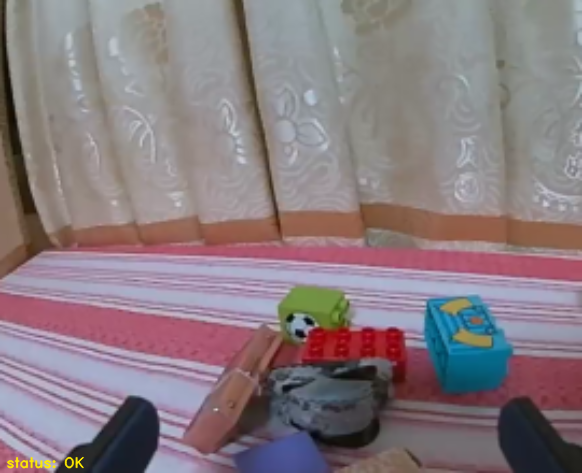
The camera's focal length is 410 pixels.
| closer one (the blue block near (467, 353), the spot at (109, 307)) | The blue block near (467, 353) |
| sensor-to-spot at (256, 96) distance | 402 mm |
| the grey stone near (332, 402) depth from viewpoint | 183 mm |
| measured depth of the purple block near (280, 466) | 163 mm |
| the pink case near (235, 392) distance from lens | 191 mm |
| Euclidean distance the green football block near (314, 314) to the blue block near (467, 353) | 105 mm |
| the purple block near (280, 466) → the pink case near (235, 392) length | 44 mm |
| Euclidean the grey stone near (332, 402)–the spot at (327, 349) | 63 mm |
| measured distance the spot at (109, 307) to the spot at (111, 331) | 50 mm |
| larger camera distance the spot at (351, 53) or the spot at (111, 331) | The spot at (351, 53) |
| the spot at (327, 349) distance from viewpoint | 245 mm |
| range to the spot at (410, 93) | 367 mm |
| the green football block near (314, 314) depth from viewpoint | 268 mm |
